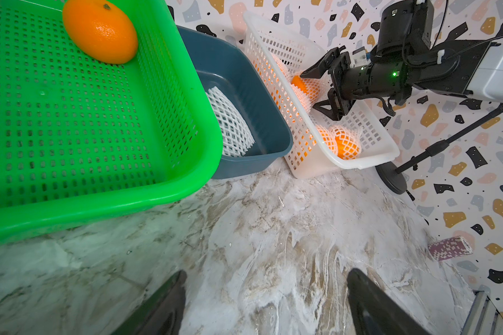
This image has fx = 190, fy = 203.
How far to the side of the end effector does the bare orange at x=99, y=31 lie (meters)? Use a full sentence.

To line the gripper up with the bare orange at x=99, y=31, it needs to move 0.203 metres to the left.

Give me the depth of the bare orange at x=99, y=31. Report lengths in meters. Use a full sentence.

From where the picture was taken, the bare orange at x=99, y=31 is about 0.231 metres away.

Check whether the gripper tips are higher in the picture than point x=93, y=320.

Yes.

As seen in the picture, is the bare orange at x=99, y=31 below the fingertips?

No.

